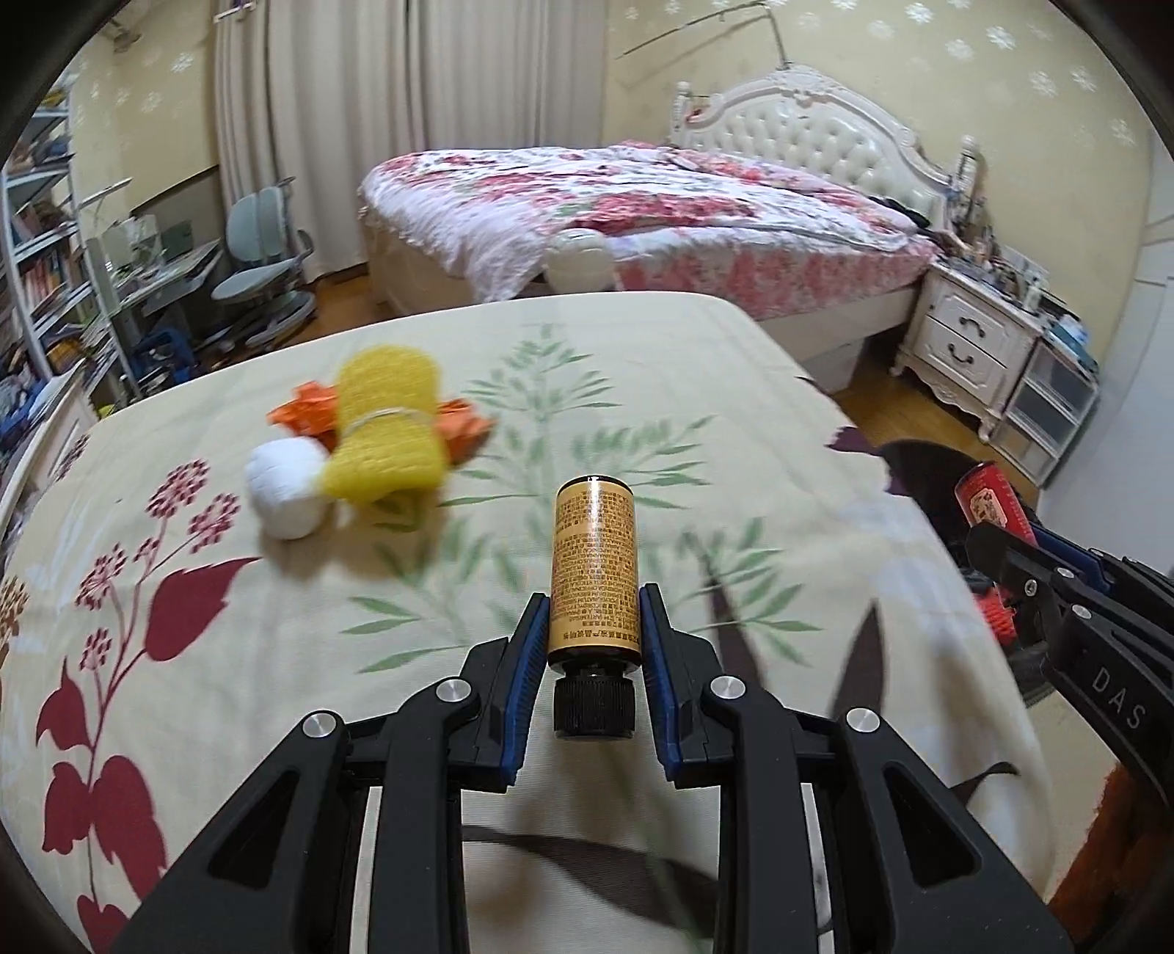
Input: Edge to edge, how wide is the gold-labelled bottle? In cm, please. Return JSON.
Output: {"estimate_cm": 2.1}
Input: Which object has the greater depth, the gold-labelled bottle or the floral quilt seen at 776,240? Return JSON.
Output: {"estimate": "floral quilt"}
